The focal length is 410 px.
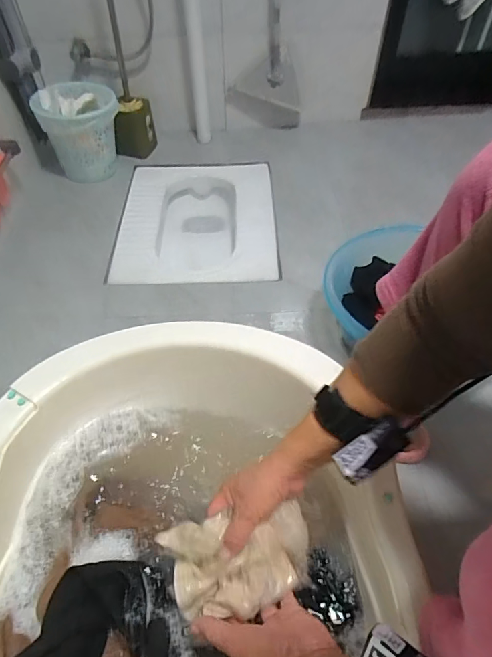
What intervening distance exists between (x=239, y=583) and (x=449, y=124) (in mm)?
1560

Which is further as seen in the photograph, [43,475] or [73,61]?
[73,61]

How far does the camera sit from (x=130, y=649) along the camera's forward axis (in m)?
0.421

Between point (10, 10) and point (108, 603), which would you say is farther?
point (10, 10)

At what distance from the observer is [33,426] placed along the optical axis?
1.832ft

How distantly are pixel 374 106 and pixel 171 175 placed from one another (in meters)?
0.768

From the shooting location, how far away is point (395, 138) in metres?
1.459

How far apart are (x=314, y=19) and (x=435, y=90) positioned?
22.02 inches

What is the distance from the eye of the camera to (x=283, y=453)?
1.450 ft

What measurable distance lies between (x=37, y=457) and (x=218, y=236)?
37.47 inches

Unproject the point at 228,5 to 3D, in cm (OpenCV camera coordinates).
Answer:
(-5.3, -88.7, 122.0)

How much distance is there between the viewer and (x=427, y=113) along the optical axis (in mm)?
1519

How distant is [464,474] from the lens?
0.682 metres

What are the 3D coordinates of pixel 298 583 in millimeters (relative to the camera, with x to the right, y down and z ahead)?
(58, 290, 448)

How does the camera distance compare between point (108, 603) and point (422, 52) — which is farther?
point (422, 52)

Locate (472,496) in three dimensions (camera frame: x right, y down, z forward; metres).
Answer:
(0.364, 0.275, 0.660)

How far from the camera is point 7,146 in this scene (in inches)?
41.62

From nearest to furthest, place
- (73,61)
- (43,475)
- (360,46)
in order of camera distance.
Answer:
(43,475)
(73,61)
(360,46)

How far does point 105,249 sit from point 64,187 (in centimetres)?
27.3

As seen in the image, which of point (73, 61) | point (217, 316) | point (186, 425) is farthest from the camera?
point (73, 61)

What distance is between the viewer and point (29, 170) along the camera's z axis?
46.52 inches

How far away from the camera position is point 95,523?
1.677 ft

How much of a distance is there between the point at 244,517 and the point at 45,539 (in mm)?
270
